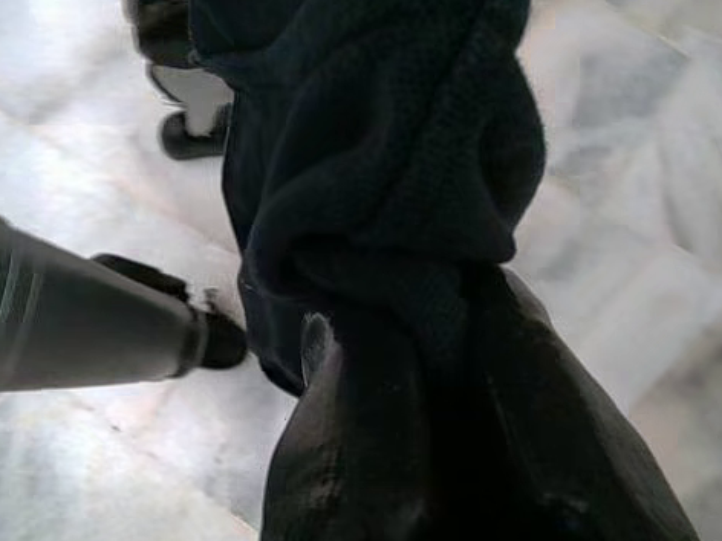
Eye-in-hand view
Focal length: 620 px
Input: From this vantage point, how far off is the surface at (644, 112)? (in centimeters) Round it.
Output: 87 cm
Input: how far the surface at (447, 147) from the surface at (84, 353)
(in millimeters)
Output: 285 mm
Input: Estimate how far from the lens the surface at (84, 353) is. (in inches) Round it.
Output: 12 in
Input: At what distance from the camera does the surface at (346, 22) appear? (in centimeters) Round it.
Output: 7 cm
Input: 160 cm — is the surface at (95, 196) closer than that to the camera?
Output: Yes
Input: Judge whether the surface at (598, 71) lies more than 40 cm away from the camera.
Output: Yes
